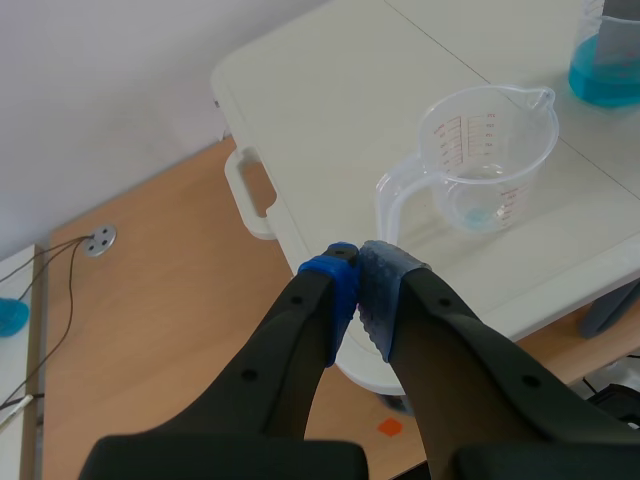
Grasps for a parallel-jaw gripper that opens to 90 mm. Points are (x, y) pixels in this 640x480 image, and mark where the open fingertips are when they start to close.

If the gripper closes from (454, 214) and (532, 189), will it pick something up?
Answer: No

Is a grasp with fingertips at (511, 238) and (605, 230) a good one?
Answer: No

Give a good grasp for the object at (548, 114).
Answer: [[472, 176], [483, 233]]

